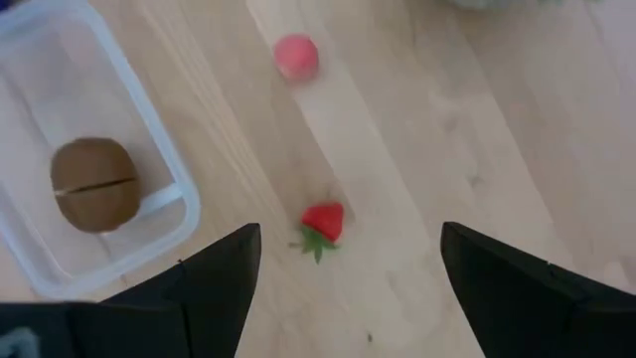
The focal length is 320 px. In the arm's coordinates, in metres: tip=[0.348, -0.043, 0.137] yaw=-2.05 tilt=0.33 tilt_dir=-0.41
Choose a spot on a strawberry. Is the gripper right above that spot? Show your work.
Strawberry: at (323, 224)
Spot straight below the gripper: (337, 198)
Offset right in the picture ≈ -0.010 m
Offset up in the picture ≈ -0.017 m
Picture right, in the arm's axes = (cos(yaw), sin(yaw)) = (cos(-2.05), sin(-2.05)) = (-0.461, -0.887)
Picture up, in the arm's axes = (-sin(yaw), cos(yaw)) = (0.887, -0.461)
Move = offset right × picture right + offset up × picture up = -0.010 × (-0.461, -0.887) + (-0.017) × (0.887, -0.461) = (-0.010, 0.017) m
Goal = tip + move = (0.348, -0.043) + (-0.010, 0.017) = (0.338, -0.026) m
Length of the move = √((-0.010)² + 0.017²) = 0.01972 m
Lined up (within 0.02 m)? 0.01972 < 0.02, so yes
